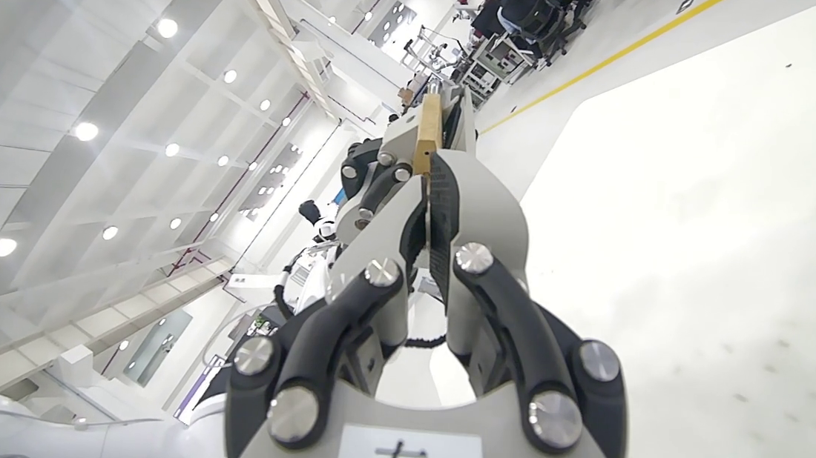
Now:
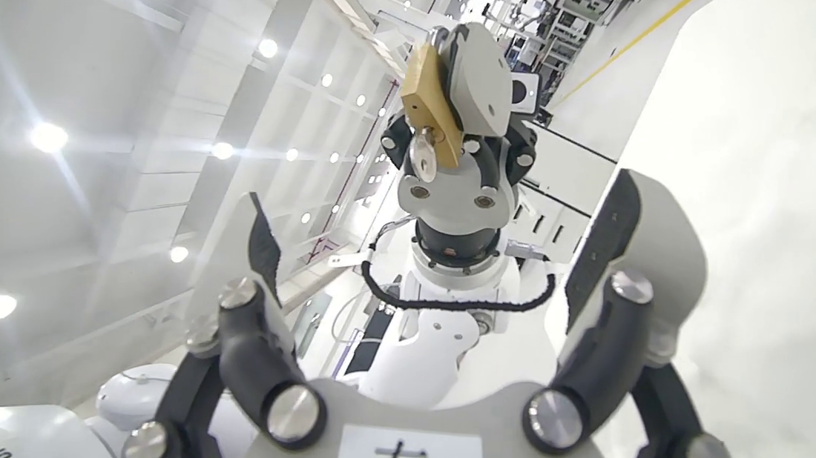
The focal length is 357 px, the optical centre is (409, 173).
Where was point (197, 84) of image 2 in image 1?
[73, 50]
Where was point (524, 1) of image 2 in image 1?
[443, 45]
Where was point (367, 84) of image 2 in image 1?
[275, 89]
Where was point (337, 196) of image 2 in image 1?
[218, 204]
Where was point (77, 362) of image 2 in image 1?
out of view
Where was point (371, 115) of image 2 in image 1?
[273, 123]
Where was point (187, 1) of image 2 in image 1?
out of view
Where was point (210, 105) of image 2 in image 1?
[84, 76]
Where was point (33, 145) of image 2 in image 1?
out of view
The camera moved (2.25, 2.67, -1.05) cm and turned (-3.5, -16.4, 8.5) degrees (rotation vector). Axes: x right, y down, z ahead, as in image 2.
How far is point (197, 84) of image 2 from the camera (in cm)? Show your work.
Same point in image 1: (73, 50)
Lens distortion: too large to triangulate
Depth by eye ~ 391.9 cm
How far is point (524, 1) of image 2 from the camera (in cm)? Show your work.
Same point in image 1: (443, 45)
Lens distortion: small
Corrected for the turn = (443, 45) rotated by (3.5, 16.4, -8.5) degrees = (530, -2)
Shift in x = 530 - 524 = 6 px, too small to triangulate
Depth by eye ~ 585.2 cm
